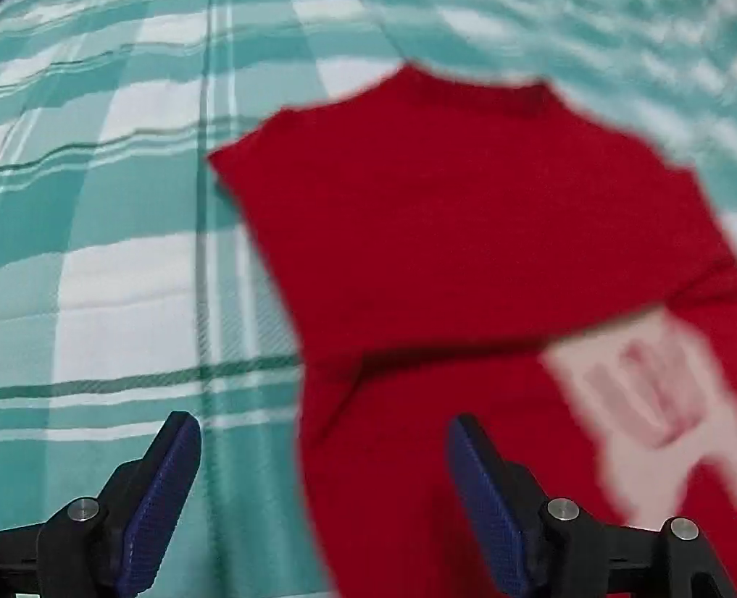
Between point column 273, row 77 and point column 9, row 548, the one more in the foreground is point column 9, row 548.
Measured from the camera, the farther of point column 101, row 163 and point column 11, row 541 is point column 101, row 163.
Point column 514, row 402 has a depth from the camera of 6.6 inches.
The camera is separated from point column 301, row 593 by 4.9 inches.
The distance between the lens and point column 336, row 125 is 9.9 inches.
A string stretched from point column 514, row 402 to point column 101, row 163 would measure 10.3 inches.
